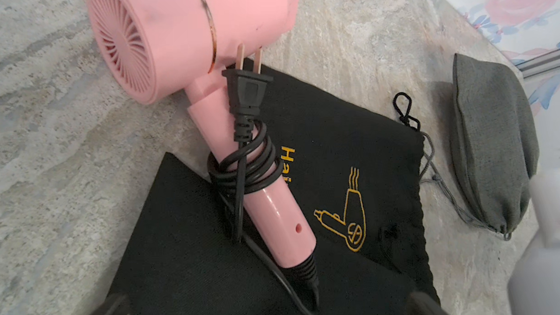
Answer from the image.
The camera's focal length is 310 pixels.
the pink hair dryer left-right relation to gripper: left
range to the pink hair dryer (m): 0.151
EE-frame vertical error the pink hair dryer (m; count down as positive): -0.068
